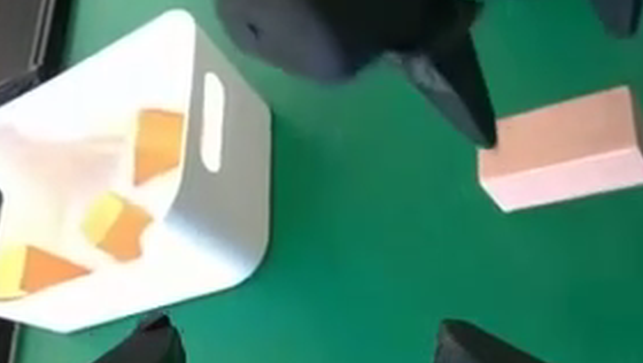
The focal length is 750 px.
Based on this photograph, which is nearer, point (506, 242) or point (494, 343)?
point (494, 343)

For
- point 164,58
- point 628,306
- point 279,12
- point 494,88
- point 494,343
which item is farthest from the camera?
point 164,58

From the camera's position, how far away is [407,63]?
0.235 metres

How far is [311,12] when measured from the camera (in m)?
0.192

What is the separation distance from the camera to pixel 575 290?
0.308 m

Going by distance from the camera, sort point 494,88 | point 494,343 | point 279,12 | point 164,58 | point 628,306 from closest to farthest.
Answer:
point 494,343
point 279,12
point 628,306
point 494,88
point 164,58

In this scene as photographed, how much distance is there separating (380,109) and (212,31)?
0.611ft

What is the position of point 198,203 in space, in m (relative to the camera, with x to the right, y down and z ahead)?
(-0.061, 0.011, 0.361)

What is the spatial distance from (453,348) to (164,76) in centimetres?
40.1

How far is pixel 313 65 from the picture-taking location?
199mm

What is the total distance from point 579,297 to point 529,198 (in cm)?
4.6

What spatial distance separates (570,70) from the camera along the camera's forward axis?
354 millimetres

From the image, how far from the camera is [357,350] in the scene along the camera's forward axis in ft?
1.145

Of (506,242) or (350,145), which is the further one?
(350,145)

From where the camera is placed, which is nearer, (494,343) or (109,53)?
(494,343)

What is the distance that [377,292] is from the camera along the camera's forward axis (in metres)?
0.356

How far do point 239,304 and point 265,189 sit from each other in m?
0.067

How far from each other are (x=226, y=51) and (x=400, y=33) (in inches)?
12.60

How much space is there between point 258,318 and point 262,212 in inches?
2.34

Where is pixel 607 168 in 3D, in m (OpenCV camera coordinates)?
(0.110, -0.005, 0.303)

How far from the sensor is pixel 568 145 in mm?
304

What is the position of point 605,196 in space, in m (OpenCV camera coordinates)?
(0.115, 0.007, 0.318)

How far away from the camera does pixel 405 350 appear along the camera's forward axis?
1.102ft
